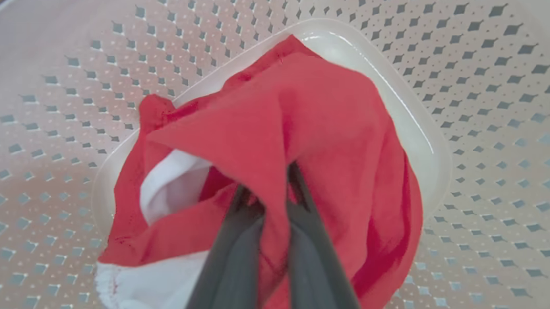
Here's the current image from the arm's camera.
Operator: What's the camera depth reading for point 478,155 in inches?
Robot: About 7.9 in
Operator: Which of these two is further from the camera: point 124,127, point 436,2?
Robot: Point 124,127
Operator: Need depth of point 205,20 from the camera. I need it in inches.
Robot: About 7.6 in
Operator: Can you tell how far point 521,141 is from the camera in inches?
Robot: About 6.9 in
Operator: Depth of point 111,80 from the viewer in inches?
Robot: About 7.1 in
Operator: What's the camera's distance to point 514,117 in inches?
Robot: About 7.0 in
